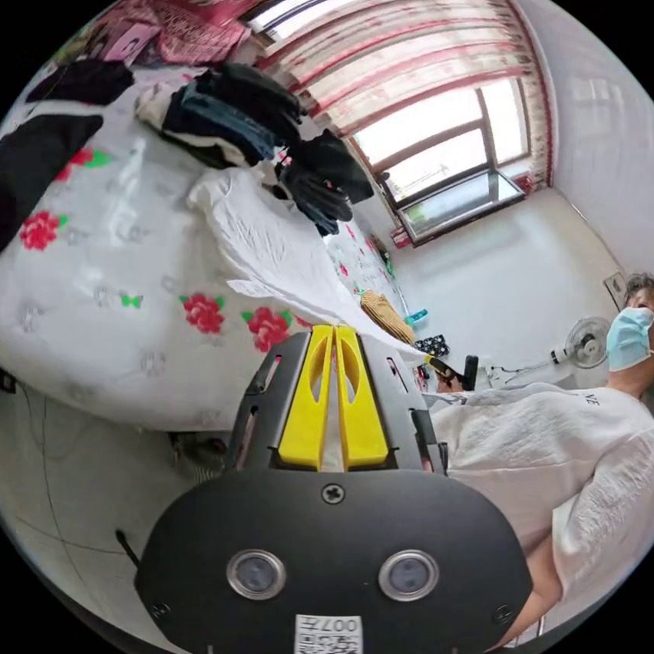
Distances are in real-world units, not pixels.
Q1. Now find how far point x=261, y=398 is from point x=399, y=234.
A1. Approximately 241.0 cm.

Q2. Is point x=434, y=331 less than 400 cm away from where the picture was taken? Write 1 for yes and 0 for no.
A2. 1

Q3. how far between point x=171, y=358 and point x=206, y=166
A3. Approximately 52.3 cm.

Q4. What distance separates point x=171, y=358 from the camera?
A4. Approximately 24.6 cm.

